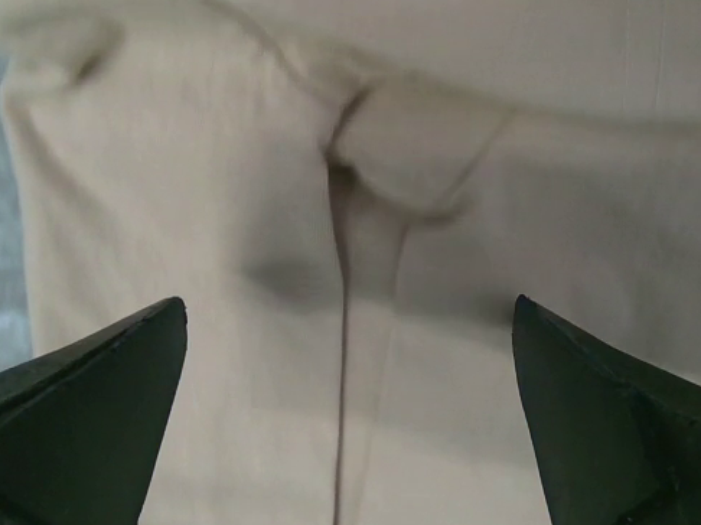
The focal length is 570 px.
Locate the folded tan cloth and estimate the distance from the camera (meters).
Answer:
(355, 189), 0.154 meters

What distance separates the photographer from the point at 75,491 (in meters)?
0.097

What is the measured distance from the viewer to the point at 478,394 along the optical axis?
17.5 cm

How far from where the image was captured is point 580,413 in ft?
0.329

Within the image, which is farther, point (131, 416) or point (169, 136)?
point (169, 136)

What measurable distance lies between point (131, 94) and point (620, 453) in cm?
14.5

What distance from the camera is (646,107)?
0.130 meters

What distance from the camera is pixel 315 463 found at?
0.660 feet

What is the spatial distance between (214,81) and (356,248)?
60mm

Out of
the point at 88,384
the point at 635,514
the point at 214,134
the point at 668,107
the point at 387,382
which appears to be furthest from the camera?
the point at 387,382

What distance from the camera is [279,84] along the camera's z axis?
146mm

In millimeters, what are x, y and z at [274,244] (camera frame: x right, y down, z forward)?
(-22, -5, 167)

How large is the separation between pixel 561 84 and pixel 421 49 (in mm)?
34

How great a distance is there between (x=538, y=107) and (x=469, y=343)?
70 mm

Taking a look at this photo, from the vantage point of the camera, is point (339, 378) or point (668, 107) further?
point (339, 378)

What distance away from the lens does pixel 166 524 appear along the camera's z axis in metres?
0.233

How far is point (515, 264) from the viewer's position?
154 millimetres

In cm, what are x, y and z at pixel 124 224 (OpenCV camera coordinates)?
(-6.9, -1.2, 17.5)
